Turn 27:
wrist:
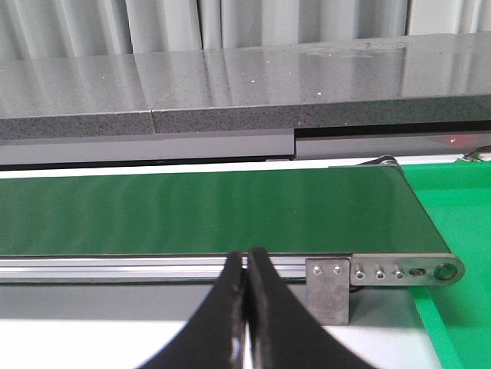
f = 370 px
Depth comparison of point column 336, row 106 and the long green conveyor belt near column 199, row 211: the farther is point column 336, row 106.
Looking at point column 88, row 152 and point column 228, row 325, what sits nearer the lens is point column 228, row 325.
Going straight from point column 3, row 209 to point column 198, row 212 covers 212 mm.
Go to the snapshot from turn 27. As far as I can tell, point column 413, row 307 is 322 mm from the camera.
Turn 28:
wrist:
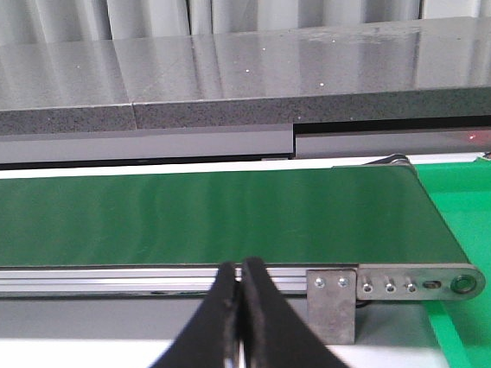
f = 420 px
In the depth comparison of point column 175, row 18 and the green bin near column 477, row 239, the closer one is the green bin near column 477, row 239.
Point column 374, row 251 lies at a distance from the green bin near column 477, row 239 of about 171 mm.
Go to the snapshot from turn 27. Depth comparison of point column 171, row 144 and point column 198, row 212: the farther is point column 171, row 144.
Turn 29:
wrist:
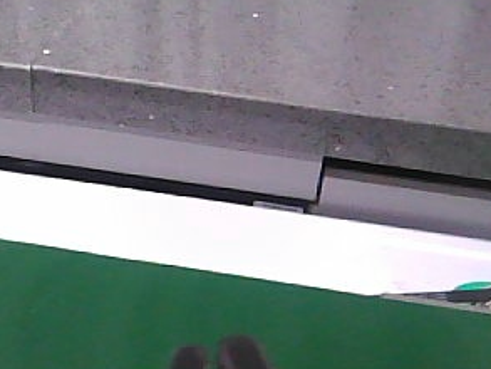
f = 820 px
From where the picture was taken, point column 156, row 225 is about 592 mm away.
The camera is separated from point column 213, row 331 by 408 mm.
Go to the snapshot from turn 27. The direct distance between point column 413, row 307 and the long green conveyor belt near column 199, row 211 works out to 206 mm.
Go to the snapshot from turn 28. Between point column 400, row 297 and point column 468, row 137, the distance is 369 mm.
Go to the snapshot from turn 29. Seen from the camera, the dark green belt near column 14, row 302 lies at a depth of 414 mm.
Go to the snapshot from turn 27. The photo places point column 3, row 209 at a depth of 396 mm.
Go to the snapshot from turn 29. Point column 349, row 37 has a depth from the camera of 685 mm.
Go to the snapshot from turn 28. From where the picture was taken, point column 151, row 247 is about 327 mm away.
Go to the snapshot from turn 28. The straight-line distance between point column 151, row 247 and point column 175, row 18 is 893 mm.
